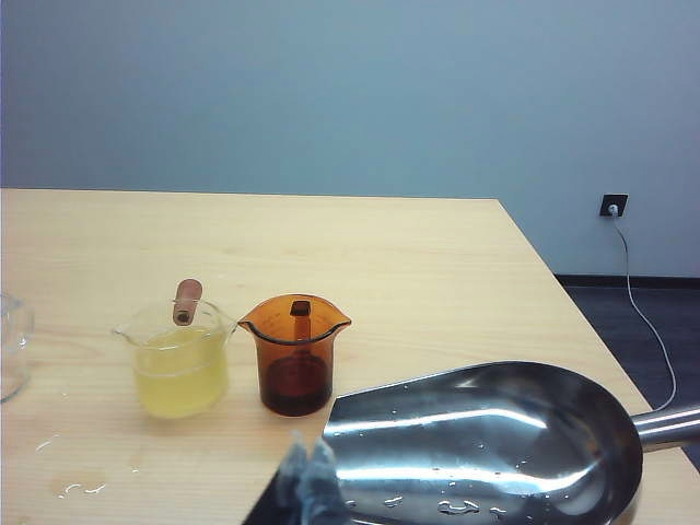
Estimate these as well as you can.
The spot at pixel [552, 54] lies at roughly 5.7 ft from the camera.
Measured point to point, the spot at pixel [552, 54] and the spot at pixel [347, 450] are 5.9 ft apart.
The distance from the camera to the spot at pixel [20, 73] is 5.5 ft.
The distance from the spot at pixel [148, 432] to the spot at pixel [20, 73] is 6.0 ft.
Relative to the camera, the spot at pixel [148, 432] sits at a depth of 1.0 ft.
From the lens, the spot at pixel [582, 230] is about 6.7 ft away.
